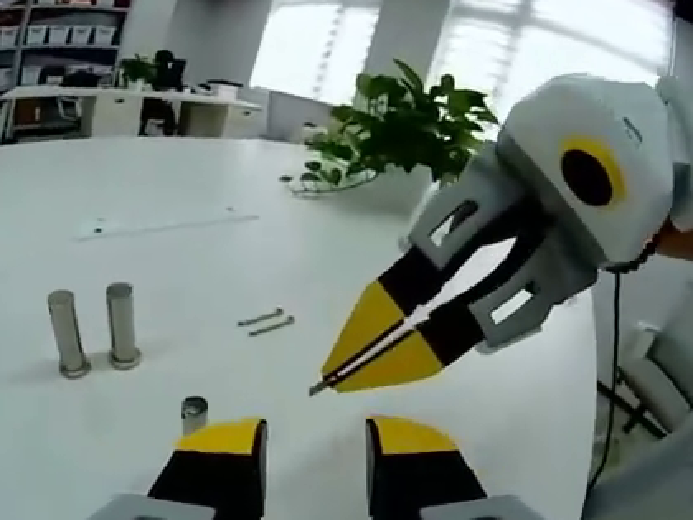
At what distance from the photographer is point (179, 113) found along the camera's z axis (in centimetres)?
359.4

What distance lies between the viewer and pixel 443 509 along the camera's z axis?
0.191 ft

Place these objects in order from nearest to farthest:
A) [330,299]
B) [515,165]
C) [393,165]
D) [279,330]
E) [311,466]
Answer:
1. [515,165]
2. [311,466]
3. [279,330]
4. [330,299]
5. [393,165]

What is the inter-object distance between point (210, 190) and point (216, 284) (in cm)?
30.9

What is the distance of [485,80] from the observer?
2.212 metres

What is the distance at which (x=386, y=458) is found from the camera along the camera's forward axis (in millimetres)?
80

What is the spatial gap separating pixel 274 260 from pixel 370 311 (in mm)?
308

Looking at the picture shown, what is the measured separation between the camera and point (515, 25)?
1.958m

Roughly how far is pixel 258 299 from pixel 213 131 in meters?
3.188

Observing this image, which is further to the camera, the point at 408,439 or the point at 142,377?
the point at 142,377

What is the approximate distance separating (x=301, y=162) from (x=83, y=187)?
27.21 inches

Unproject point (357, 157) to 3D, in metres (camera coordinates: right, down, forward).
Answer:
(0.027, -0.229, 0.763)

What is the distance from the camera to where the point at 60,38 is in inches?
104.57

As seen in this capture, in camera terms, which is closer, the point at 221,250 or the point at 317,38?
the point at 221,250

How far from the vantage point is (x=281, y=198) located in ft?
2.178

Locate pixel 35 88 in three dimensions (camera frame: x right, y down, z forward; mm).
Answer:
(-2800, -1643, 1956)

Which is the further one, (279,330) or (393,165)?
(393,165)

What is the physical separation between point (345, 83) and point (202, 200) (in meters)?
3.032

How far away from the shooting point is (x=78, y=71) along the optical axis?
2230 millimetres

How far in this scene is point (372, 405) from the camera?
0.270m

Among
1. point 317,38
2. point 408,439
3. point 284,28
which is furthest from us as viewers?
point 284,28

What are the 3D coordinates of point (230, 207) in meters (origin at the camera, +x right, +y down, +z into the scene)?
(-0.191, -0.088, 0.551)

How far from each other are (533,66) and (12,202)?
2.787 m
